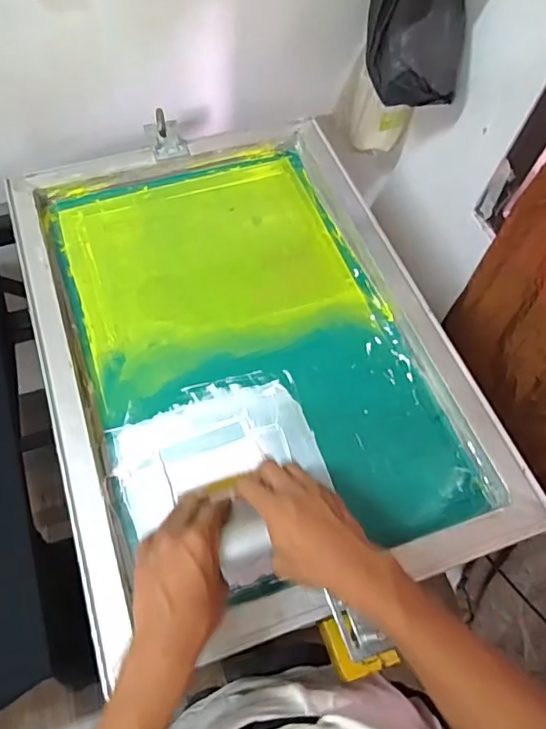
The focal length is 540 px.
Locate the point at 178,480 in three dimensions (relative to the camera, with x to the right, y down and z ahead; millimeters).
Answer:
(-103, 125, 576)

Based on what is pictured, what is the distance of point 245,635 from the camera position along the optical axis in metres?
0.500

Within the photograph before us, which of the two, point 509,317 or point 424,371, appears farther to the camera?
point 509,317

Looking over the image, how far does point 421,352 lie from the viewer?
0.666 m

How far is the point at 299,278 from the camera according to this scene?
0.716 metres

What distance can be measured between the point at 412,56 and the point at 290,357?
474 mm

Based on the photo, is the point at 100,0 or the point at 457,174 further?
the point at 457,174

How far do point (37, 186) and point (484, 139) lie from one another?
66.7cm

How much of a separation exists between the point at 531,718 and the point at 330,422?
33.1cm

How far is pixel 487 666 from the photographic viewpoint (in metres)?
0.374

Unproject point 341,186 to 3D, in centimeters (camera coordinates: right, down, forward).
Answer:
(9.5, -25.2, 78.0)

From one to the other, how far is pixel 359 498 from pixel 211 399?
0.198m

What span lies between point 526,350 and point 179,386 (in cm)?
56.2

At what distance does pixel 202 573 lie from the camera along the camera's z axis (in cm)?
41.8

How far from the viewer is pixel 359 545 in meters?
0.423

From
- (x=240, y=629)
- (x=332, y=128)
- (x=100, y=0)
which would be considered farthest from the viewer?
(x=332, y=128)

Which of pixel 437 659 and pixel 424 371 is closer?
pixel 437 659

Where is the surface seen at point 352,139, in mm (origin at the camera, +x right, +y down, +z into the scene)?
(146, -419, 1029)

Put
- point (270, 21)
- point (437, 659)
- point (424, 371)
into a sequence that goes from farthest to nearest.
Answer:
point (270, 21), point (424, 371), point (437, 659)

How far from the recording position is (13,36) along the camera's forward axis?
805 millimetres

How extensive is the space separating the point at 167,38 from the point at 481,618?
1.195m

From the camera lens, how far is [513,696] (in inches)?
14.30

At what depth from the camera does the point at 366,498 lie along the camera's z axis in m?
0.587
